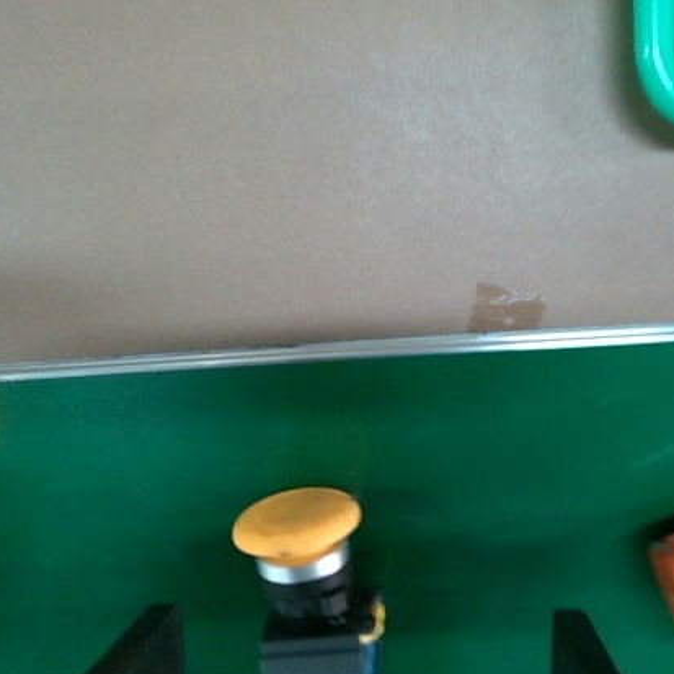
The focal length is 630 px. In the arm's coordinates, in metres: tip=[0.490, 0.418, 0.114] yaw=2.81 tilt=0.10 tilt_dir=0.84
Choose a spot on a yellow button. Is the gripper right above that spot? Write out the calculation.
Yellow button: pixel (305, 606)
Spot straight below the gripper: (386, 545)
Error right in the image ≈ -0.024 m
Error up in the image ≈ -0.010 m
Image right, in the arm's axes = (cos(yaw), sin(yaw)) = (cos(2.81), sin(2.81)) = (-0.946, 0.326)
Image up, in the arm's axes = (-sin(yaw), cos(yaw)) = (-0.326, -0.946)
Move = error right · image right + error up · image up = -0.024 · (-0.946, 0.326) + (-0.010) · (-0.326, -0.946) = (0.026, 0.002) m
New position = tip + move = (0.490, 0.418) + (0.026, 0.002) = (0.516, 0.420) m
Length of the move = √(0.026² + 0.002²) = 0.026 m
Lined up (within 0.02 m)? 0.026 ≥ 0.02, so no
